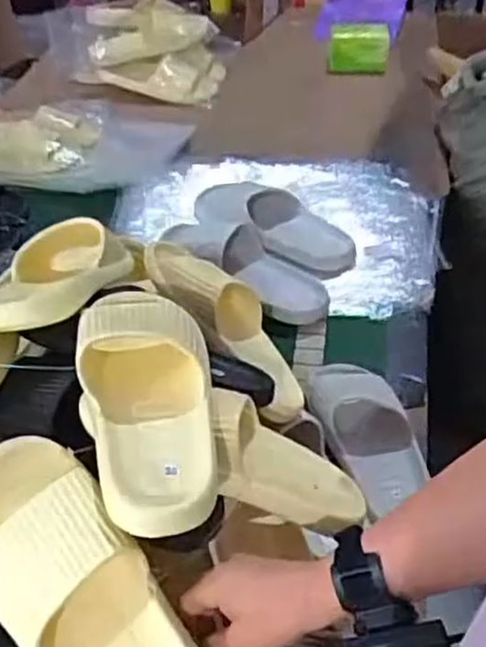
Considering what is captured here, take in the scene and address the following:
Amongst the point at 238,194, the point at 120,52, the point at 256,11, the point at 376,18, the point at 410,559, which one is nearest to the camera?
the point at 410,559

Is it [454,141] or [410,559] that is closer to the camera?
[410,559]

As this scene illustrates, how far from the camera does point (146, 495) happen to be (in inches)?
20.08

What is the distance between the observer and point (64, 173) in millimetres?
1304

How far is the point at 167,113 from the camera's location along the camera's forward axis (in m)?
1.563

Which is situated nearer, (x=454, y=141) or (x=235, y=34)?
(x=454, y=141)

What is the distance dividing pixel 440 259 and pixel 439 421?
18.07 inches

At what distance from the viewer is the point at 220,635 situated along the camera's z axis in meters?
0.543

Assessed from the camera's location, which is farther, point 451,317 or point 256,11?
point 256,11

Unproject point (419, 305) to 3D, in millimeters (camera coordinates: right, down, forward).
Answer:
(257, -26, 1058)

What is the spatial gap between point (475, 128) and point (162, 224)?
59.8 cm

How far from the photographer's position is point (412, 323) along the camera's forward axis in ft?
3.406

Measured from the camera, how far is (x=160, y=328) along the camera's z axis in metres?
0.630

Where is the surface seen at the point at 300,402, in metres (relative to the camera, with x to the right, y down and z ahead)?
(0.064, 0.088, 0.802)

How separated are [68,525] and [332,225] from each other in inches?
30.11

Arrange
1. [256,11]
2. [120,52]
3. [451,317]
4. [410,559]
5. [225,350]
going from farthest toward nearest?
[256,11] > [120,52] > [451,317] > [225,350] > [410,559]

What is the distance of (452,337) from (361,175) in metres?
0.356

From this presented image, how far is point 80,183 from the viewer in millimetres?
1304

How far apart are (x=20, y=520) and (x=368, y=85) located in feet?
4.948

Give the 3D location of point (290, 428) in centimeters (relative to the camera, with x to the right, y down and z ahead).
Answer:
(5.2, 11.7, 80.1)

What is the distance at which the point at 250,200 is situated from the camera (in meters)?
1.119

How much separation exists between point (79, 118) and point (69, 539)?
1.059m

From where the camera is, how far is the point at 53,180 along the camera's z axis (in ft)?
4.249
